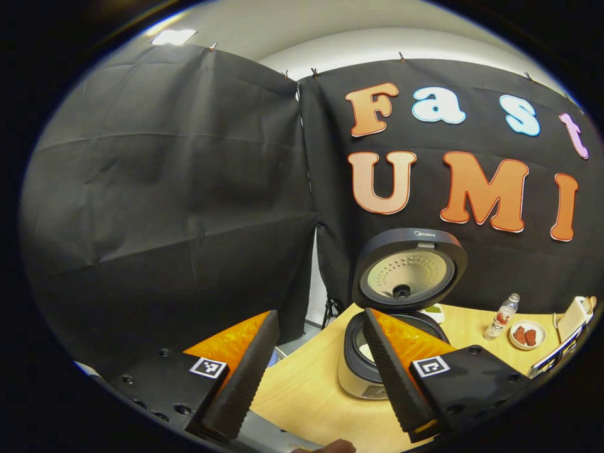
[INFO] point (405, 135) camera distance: 70.8 cm
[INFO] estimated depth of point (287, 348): 128.5 cm
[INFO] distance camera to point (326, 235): 119.1 cm
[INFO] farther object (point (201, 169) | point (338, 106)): point (338, 106)
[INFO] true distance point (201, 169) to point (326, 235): 82.0 cm
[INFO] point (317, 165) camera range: 109.5 cm
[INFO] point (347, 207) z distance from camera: 107.8 cm
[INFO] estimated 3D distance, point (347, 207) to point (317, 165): 32.2 cm
